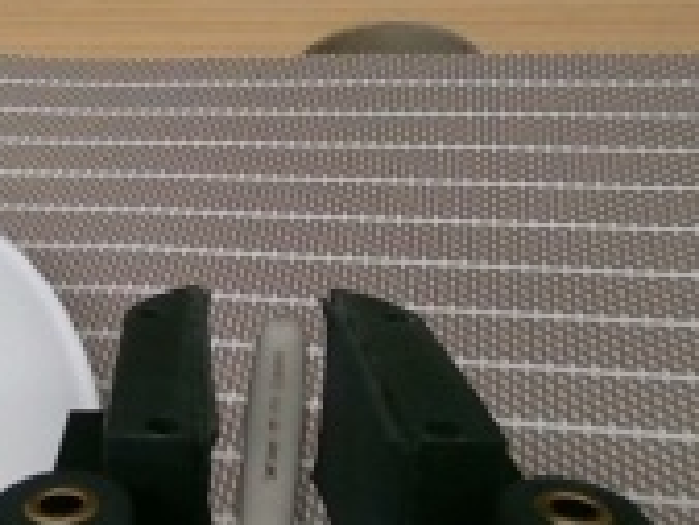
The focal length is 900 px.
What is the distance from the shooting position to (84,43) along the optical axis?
261 millimetres

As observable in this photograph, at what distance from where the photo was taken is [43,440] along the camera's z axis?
14.6 centimetres

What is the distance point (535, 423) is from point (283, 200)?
0.077 m

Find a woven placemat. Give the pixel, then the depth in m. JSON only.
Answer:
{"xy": [593, 225], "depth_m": 0.198}

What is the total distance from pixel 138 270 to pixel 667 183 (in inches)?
4.50

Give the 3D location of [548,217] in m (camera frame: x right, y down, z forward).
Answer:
(0.040, -0.009, 0.200)

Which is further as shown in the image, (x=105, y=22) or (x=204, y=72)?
(x=105, y=22)

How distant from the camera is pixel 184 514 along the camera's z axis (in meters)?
0.074

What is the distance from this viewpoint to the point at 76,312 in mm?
185

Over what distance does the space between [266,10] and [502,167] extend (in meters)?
0.096

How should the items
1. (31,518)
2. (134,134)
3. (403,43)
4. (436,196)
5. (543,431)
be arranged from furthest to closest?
(403,43), (134,134), (436,196), (543,431), (31,518)

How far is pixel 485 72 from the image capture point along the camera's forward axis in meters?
0.239

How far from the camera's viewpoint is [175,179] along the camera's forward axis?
0.214 metres

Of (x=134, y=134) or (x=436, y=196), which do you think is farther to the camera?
(x=134, y=134)

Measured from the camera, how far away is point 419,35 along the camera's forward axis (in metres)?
0.254

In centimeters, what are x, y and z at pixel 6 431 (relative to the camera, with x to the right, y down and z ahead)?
(-6.1, 3.0, 15.2)

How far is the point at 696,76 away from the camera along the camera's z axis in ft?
0.763

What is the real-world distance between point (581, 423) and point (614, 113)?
0.294ft

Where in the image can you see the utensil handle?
(270, 431)
